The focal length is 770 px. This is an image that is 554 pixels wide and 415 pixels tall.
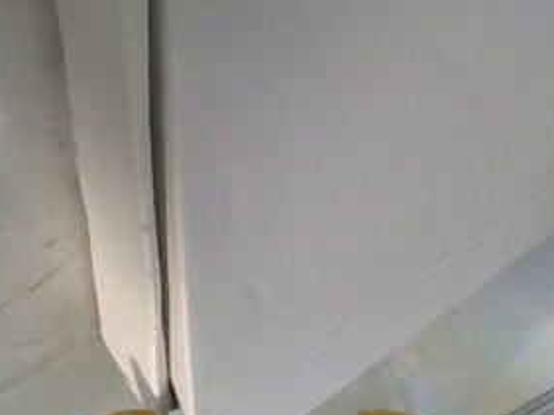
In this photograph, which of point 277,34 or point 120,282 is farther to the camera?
point 120,282

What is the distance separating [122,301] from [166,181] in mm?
44

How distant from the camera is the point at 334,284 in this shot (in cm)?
16.5

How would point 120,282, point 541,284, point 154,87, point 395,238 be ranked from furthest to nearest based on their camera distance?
point 541,284
point 395,238
point 120,282
point 154,87

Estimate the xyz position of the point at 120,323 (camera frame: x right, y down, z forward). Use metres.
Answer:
(-0.032, 0.023, 0.158)

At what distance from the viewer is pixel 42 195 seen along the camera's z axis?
5.80 inches

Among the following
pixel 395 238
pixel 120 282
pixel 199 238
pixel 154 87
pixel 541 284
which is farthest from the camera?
pixel 541 284

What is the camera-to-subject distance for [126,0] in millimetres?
94

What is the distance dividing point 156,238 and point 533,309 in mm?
385

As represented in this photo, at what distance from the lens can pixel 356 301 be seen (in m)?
0.177

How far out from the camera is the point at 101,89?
0.374 ft

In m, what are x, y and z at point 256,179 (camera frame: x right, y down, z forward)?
(-0.003, -0.005, 0.126)

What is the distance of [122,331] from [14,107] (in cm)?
5.3

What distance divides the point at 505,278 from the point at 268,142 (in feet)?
0.954

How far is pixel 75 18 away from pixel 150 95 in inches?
0.72

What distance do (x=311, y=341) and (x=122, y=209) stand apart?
0.064 metres

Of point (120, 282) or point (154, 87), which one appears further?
point (120, 282)

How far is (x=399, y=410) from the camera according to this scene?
410mm

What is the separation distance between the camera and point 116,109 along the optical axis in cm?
11.1

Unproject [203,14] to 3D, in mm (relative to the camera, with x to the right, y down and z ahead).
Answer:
(-10, -25, 99)

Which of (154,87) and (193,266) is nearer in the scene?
(154,87)

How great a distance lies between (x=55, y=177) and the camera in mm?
147

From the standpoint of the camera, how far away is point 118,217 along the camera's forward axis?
0.131 m
